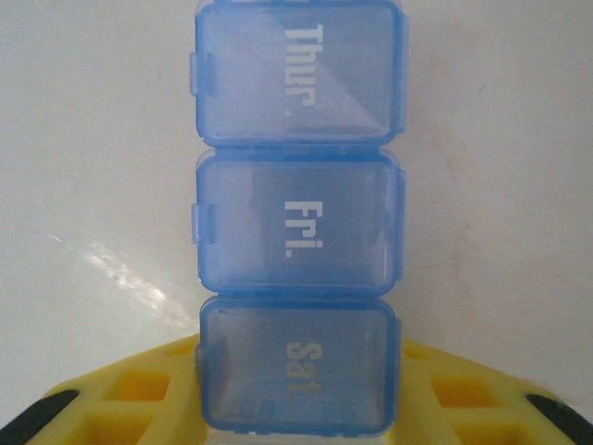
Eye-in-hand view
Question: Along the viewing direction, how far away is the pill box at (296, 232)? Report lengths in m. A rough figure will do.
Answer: 0.07 m

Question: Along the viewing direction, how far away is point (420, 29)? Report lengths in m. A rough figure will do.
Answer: 0.10 m

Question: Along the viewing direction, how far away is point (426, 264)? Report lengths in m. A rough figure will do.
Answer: 0.10 m

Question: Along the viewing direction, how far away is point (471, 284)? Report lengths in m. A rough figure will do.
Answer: 0.10 m

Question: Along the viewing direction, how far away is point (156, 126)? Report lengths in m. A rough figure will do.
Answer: 0.11 m

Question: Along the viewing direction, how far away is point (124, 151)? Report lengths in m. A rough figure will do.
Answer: 0.11 m

